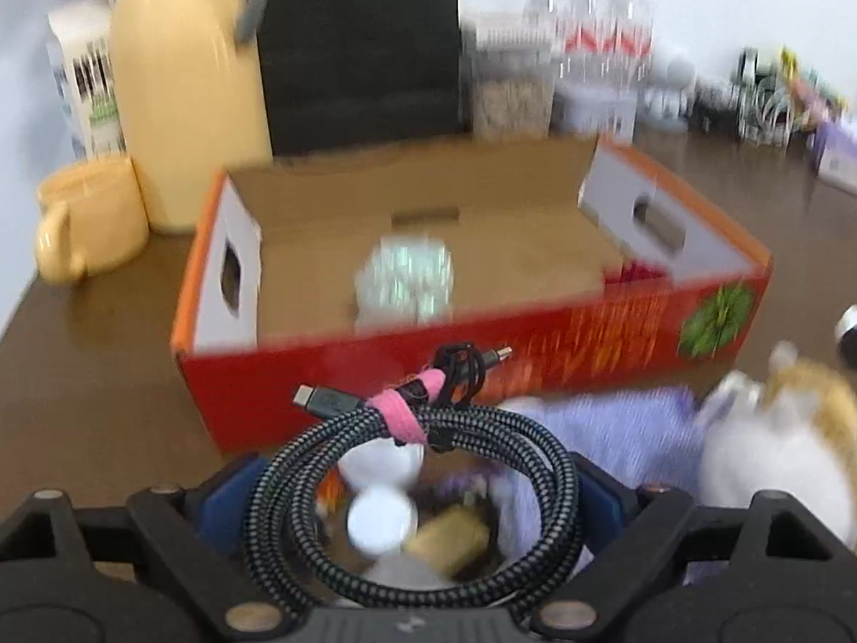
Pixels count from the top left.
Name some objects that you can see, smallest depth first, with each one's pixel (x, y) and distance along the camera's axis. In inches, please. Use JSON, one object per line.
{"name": "purple cloth", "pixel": [639, 438], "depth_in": 8.4}
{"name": "yellow mug", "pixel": [94, 220], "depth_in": 15.4}
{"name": "red cardboard box", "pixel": [598, 266], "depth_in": 15.6}
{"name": "clear plastic container", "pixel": [512, 86], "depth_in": 22.7}

